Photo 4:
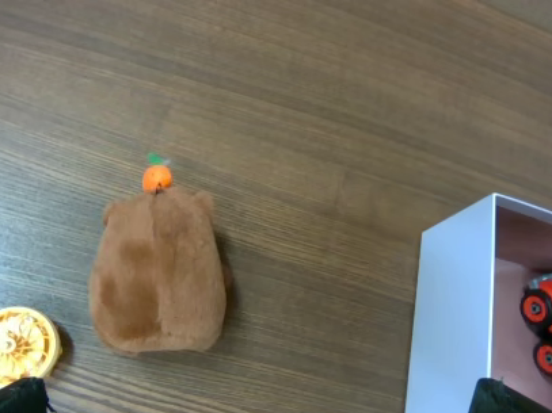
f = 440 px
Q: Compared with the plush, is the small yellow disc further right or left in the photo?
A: Left
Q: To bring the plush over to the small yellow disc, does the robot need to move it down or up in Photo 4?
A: Down
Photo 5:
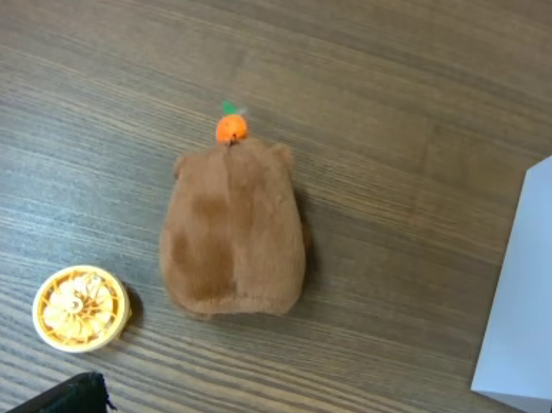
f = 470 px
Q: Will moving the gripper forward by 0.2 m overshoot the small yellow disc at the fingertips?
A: Yes
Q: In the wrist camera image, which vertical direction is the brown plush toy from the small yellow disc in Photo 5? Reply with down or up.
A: Up
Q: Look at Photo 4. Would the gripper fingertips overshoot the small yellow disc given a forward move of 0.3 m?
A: Yes
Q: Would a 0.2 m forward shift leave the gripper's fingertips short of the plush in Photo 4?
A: No
